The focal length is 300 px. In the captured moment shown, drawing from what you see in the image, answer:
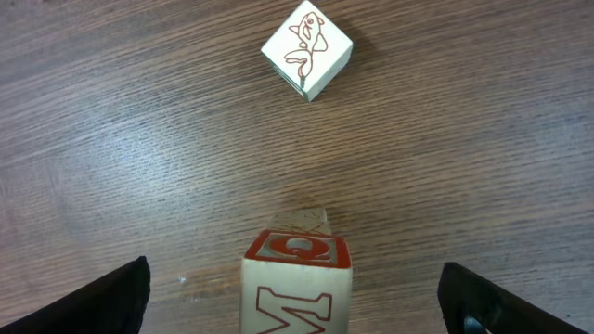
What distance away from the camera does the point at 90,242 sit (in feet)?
0.612

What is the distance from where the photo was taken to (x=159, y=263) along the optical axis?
0.182 m

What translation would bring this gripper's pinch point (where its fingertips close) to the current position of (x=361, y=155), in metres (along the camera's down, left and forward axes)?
(-0.041, -0.037, 0.070)

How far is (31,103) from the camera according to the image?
0.185 m

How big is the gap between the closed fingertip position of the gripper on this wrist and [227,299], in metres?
0.103

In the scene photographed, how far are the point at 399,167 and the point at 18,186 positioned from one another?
9.24 inches

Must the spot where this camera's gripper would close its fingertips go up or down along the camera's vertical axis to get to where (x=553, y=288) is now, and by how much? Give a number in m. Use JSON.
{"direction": "down", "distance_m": 0.030}

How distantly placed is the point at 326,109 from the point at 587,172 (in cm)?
13.7

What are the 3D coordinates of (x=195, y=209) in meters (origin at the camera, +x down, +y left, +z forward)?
(0.025, 0.058, 0.178)

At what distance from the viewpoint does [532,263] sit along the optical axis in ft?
0.520

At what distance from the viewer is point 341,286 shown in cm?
7.7

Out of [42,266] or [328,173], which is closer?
[328,173]

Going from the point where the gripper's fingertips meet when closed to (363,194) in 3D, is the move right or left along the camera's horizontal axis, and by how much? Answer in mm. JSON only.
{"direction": "right", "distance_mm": 38}

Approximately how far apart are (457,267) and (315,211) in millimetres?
85

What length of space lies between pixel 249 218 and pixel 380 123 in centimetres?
9.1

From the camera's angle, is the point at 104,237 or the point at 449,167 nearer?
the point at 449,167

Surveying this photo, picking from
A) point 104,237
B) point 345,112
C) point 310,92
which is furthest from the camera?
point 104,237

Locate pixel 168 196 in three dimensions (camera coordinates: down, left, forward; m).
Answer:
(0.018, 0.075, 0.179)

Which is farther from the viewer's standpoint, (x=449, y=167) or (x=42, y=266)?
(x=42, y=266)

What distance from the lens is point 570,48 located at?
0.150 metres

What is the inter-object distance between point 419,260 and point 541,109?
100 mm

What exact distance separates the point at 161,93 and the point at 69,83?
0.060 m

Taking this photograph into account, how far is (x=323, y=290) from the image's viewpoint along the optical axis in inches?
3.05

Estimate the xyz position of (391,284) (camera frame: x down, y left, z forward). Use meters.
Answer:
(0.066, -0.054, 0.168)

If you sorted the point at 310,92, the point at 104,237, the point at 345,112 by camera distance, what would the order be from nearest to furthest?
the point at 310,92
the point at 345,112
the point at 104,237

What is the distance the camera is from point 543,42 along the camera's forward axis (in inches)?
5.95

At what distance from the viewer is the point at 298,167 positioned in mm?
169
